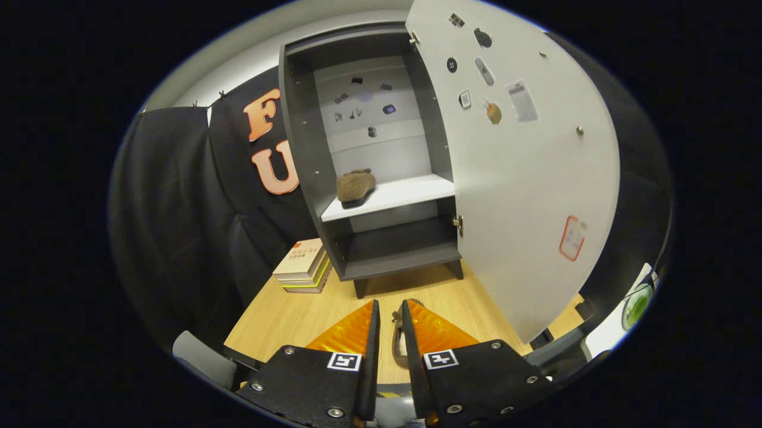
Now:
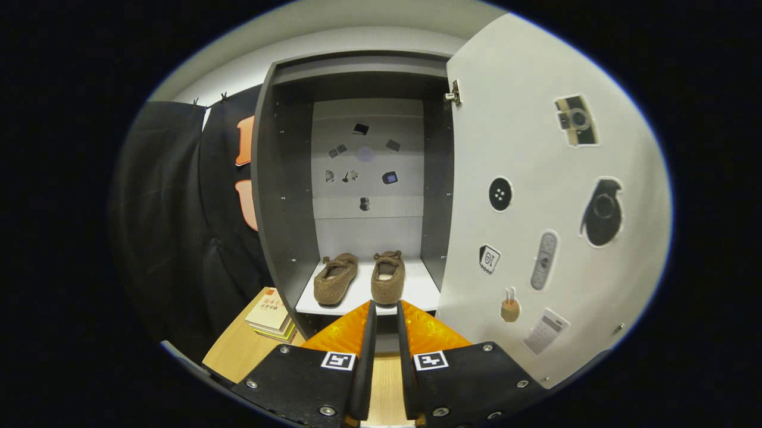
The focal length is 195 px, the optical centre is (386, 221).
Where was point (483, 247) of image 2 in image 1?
[461, 99]
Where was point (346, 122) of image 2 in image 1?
[343, 78]
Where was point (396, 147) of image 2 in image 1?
[389, 88]
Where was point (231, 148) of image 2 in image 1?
[241, 131]
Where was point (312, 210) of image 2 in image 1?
[328, 147]
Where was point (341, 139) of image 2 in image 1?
[342, 90]
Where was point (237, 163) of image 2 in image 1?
[250, 139]
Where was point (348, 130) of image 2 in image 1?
[347, 83]
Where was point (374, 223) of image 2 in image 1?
[383, 146]
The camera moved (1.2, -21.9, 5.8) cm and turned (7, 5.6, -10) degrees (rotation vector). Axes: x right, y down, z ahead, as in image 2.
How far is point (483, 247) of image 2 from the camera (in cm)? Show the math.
In image 1: (461, 99)
Lens distortion: too large to triangulate
Depth ≈ 22.8 cm
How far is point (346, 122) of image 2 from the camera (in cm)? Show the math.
In image 1: (343, 78)
Lens distortion: too large to triangulate
Depth ≈ 51.4 cm
